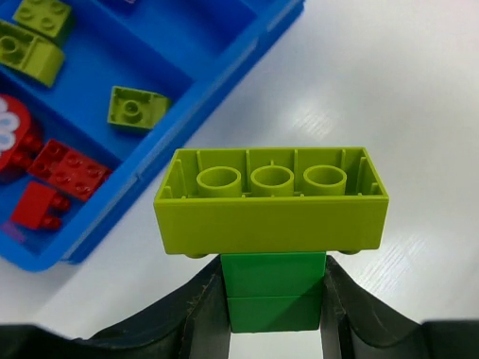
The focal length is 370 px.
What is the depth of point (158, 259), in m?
0.317
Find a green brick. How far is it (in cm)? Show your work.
Location: (135, 109)
Edge pixels: (136, 131), (142, 90)
Size in pixels = √((142 − 136)² + (131 − 90)²) = 41 px
True size ≈ 3.5 cm
Distance = focal length × true size ÷ size in pixels = 370 × 3.5 ÷ 41 = 31.6 cm
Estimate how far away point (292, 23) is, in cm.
37.9
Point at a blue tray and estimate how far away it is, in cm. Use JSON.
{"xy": [186, 44], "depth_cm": 34.3}
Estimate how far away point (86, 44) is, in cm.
31.8
